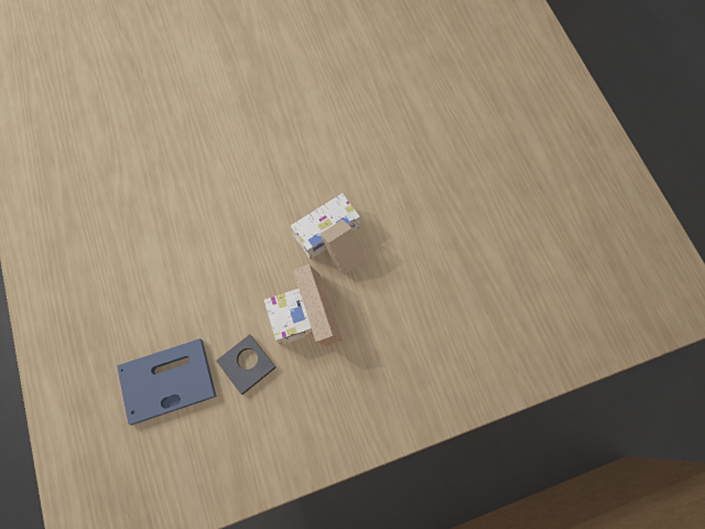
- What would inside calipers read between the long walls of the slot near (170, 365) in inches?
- approx. 0.6 inches
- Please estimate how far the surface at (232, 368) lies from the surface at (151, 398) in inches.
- approx. 5.5 inches
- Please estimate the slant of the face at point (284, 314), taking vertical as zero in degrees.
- approx. 90°
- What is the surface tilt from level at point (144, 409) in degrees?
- approx. 0°
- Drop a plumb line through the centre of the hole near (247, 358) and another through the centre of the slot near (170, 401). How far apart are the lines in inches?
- approx. 5.5 inches
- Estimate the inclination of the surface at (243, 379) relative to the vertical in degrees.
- approx. 90°
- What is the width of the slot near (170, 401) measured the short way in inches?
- approx. 0.7 inches
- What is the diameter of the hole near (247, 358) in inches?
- approx. 1.4 inches
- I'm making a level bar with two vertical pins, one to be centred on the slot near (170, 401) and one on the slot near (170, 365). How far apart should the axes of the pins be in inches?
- approx. 2.3 inches
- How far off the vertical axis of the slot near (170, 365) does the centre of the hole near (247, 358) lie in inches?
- approx. 5.0 inches
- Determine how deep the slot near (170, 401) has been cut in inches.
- approx. 0.5 inches
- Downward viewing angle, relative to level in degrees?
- approx. 72°
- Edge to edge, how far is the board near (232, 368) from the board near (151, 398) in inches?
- approx. 0.6 inches
